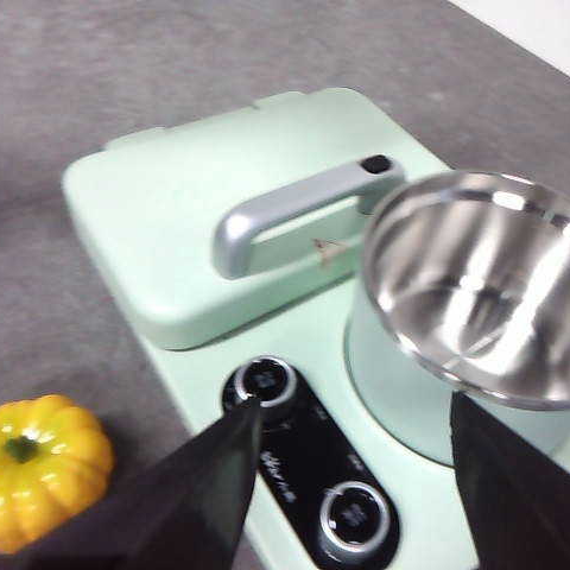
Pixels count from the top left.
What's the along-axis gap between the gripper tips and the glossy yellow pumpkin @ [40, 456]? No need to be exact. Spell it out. thirteen centimetres
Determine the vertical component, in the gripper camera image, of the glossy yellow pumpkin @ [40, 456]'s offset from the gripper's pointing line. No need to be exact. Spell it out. twelve centimetres down
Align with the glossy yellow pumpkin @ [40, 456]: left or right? left
